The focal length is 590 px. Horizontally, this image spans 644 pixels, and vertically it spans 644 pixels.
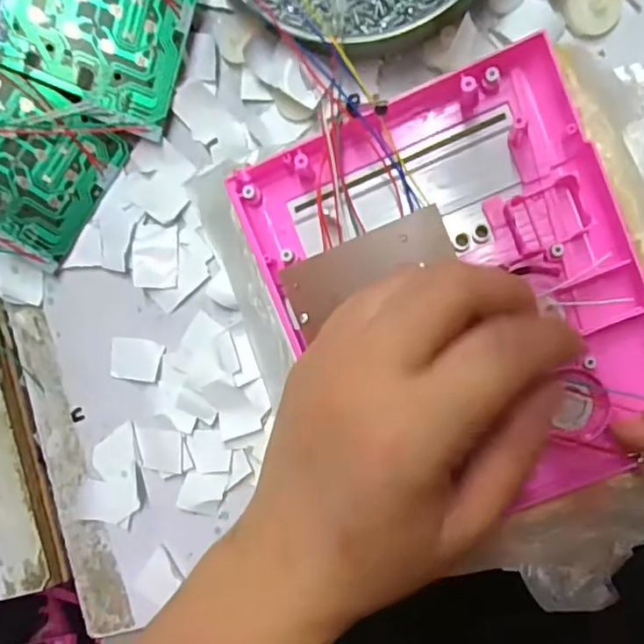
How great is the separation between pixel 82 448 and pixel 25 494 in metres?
0.033

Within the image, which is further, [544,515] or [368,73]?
[368,73]

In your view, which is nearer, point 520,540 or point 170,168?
point 520,540

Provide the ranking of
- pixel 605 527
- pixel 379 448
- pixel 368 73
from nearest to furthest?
pixel 379 448
pixel 605 527
pixel 368 73

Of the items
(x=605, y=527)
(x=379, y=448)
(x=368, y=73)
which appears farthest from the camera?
(x=368, y=73)

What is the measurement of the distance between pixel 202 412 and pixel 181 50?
0.553ft

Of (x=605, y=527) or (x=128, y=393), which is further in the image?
(x=128, y=393)

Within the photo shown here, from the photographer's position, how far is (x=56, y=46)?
0.290 metres

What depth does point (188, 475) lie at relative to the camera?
0.950ft

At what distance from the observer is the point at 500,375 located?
16.0cm

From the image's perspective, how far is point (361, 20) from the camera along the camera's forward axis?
0.925ft

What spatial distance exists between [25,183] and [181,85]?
0.283ft

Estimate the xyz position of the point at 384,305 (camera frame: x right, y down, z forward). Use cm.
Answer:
(1.9, -0.4, 17.5)

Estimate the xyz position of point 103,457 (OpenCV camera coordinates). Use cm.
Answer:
(-10.9, 7.0, 30.4)

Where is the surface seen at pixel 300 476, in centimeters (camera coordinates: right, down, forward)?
(-0.6, 4.9, 18.1)

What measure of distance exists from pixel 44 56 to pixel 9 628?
636mm

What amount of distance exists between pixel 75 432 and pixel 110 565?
7.0 centimetres

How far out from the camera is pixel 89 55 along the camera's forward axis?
293 millimetres

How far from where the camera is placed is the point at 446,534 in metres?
0.172

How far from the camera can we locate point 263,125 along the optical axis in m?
0.295

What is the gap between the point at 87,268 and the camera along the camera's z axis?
31.2cm

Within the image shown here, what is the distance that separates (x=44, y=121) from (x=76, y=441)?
153mm

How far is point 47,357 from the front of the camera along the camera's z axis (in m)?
0.317
